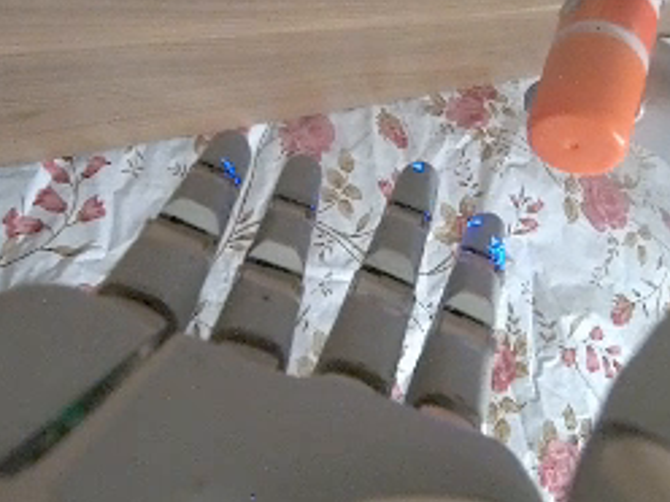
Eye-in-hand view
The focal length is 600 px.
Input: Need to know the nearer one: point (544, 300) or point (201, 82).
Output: Point (201, 82) is closer.
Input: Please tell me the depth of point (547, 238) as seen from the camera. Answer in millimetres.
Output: Maybe 674 mm.
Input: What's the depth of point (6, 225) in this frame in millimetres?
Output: Maybe 514 mm.
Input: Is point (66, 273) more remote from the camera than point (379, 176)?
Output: No
